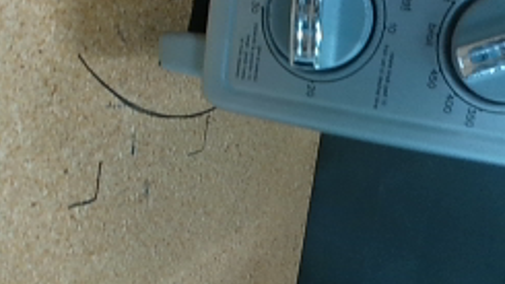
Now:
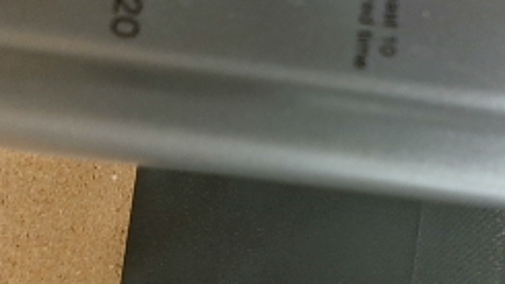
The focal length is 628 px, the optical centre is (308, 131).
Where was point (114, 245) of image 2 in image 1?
[310, 152]
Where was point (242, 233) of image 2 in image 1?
[399, 151]
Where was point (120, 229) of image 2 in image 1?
[315, 141]
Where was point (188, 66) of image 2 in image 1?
[326, 105]
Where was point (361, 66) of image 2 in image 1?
[375, 107]
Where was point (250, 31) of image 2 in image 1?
[344, 96]
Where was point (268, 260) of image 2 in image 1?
[418, 172]
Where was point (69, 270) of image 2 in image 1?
[282, 165]
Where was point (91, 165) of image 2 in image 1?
hidden
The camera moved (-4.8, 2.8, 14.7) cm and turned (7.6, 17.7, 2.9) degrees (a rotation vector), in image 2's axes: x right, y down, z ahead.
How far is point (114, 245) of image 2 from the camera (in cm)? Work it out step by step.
Same point in image 1: (310, 152)
Lens distortion: small
Without the rotation = (310, 152) rotated by (-7.6, -17.7, -2.9) degrees = (112, 245)
Disparity in x = 112 − 114 = -2 px, too small to triangulate
Estimated depth ≈ 41.1 cm
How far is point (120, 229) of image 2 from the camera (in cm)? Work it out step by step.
Same point in image 1: (315, 141)
Lens distortion: small
Without the rotation = (315, 141) rotated by (-7.6, -17.7, -2.9) degrees = (117, 233)
Disparity in y = 233 − 229 = 4 px, too small to triangulate
Estimated depth ≈ 41.7 cm
